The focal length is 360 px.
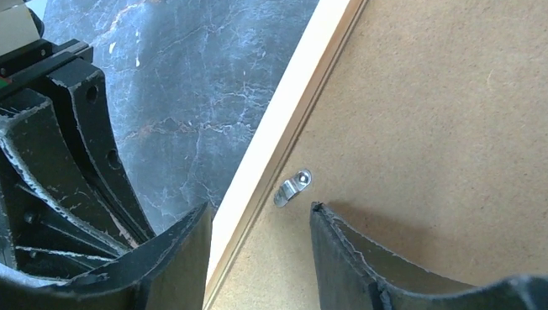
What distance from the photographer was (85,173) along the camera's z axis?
156 millimetres

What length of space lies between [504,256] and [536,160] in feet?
0.109

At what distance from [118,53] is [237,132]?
15.9 centimetres

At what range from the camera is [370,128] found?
15.5 cm

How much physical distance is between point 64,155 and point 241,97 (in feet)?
0.316

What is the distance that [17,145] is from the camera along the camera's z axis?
0.393 ft

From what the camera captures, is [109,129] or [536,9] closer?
[536,9]

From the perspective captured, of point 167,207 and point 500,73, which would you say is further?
point 167,207

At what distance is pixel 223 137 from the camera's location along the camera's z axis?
21.0 centimetres

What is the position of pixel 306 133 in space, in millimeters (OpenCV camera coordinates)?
(15, -10, 174)

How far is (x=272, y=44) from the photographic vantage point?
0.194m

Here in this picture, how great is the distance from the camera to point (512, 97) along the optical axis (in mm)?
125

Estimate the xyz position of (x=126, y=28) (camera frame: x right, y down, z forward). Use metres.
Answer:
(-0.119, -0.102, 0.292)

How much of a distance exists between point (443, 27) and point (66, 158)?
15.5cm

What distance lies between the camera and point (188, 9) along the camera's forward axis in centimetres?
24.4

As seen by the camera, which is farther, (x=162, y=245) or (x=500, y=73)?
(x=500, y=73)

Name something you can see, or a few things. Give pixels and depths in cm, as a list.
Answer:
- small silver metal clip (292, 187): 17.5 cm

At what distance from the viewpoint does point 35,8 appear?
1.409 feet
